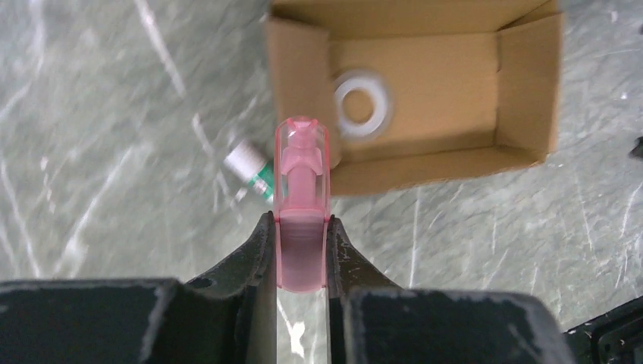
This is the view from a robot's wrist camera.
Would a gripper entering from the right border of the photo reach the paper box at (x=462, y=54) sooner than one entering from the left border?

Yes.

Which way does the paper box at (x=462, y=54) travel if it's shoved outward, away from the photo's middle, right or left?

Right.

